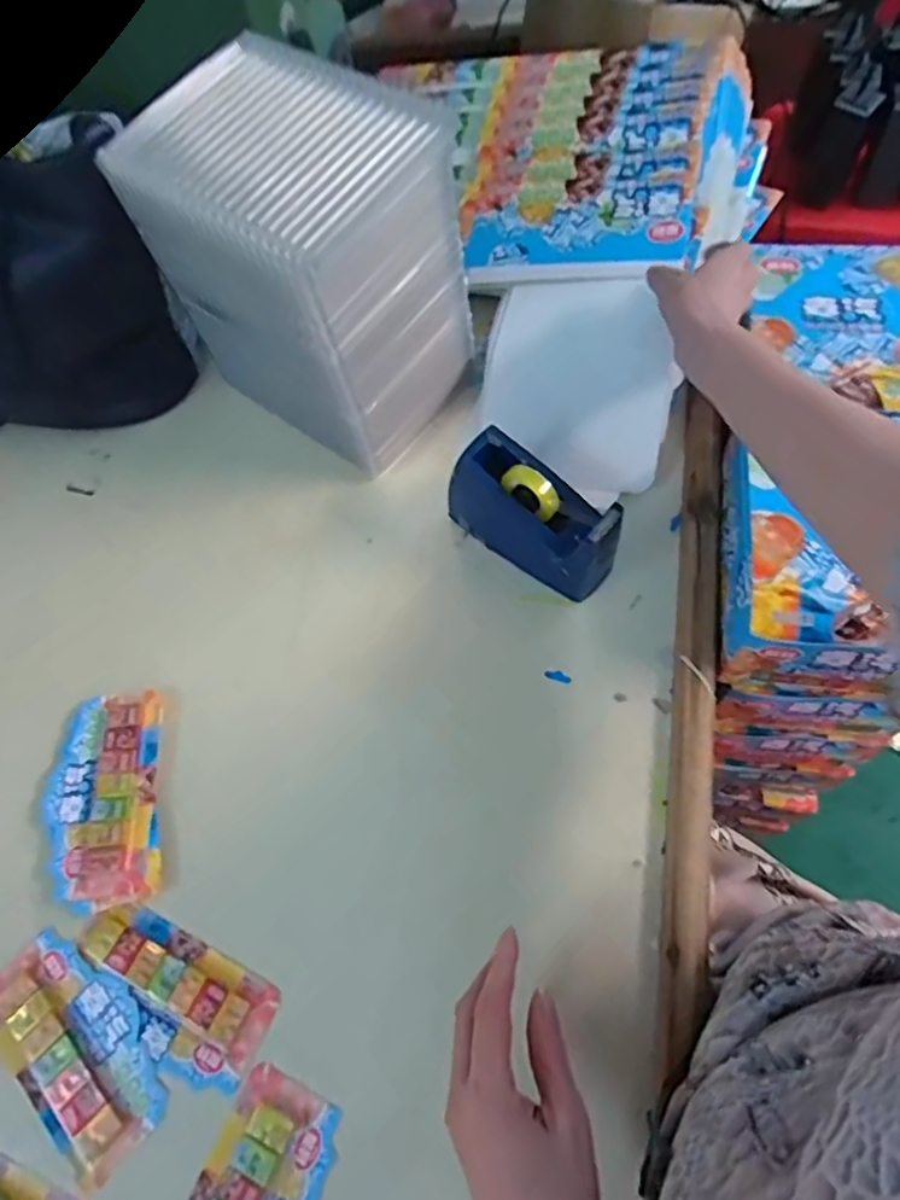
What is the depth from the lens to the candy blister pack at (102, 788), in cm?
50.3
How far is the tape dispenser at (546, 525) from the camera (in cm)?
53.4
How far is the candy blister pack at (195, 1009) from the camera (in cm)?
44.8
